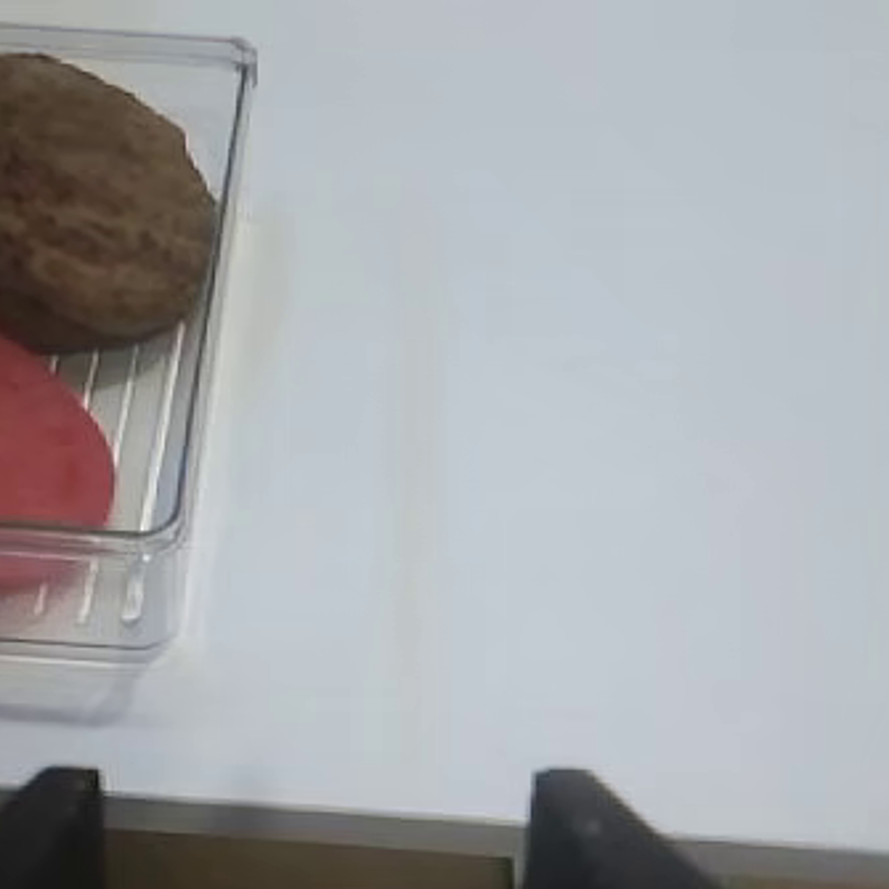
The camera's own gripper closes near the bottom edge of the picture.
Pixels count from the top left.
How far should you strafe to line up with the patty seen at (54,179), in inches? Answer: Left by 3 inches
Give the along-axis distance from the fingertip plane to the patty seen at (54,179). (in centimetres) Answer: 27 centimetres
